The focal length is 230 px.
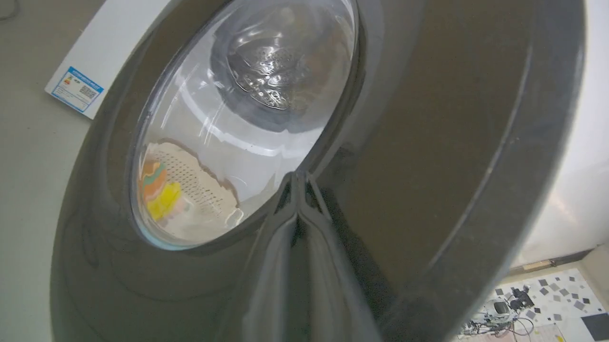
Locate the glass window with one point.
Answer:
(237, 118)

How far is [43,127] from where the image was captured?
0.465 metres
